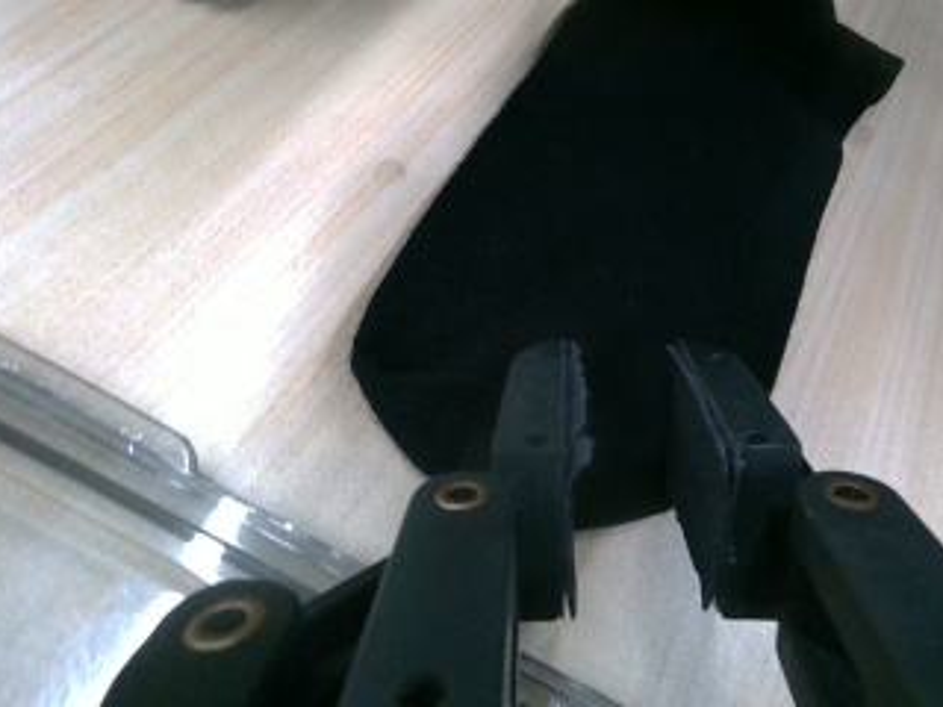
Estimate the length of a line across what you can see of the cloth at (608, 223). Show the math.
Physical span ~ 7.7 cm
Endpoints: (484, 136), (782, 346)
Span in the image = sqrt((782 - 484)**2 + (346 - 136)**2) = 365 px
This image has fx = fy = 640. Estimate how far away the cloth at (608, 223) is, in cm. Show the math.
Distance from the camera = focal length * physical span / span in the image = 640 * 7.7 / 365 = 13.5 cm
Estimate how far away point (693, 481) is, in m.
0.09
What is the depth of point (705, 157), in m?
0.15
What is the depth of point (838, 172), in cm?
17.2
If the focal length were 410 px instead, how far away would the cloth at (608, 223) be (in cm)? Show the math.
Distance from the camera = focal length * physical span / span in the image = 410 * 7.7 / 365 = 8.6 cm
